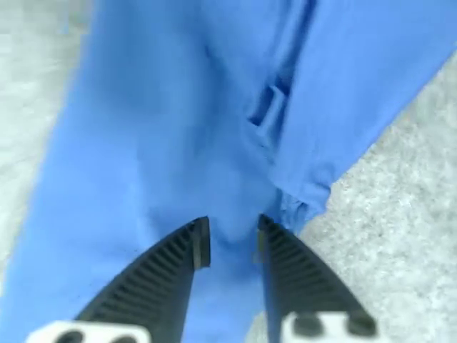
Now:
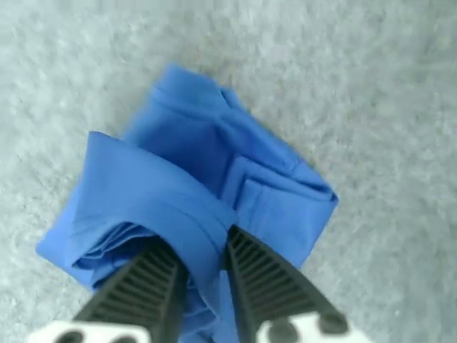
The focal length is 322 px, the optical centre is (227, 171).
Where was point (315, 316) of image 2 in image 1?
on the gripper
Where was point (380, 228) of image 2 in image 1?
out of view
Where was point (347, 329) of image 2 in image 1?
on the gripper
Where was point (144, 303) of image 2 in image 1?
on the gripper
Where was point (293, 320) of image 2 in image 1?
on the gripper
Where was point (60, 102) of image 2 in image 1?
out of view
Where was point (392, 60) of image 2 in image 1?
out of view
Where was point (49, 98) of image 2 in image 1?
out of view
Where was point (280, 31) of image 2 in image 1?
out of view
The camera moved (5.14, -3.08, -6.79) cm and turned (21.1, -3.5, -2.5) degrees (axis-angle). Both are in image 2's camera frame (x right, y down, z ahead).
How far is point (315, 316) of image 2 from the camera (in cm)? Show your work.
In image 1: it moves with the camera, so can't triangulate
Estimated depth: about 7.8 cm
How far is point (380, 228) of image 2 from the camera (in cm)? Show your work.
In image 1: out of view, so can't triangulate
Estimated depth: about 21.8 cm
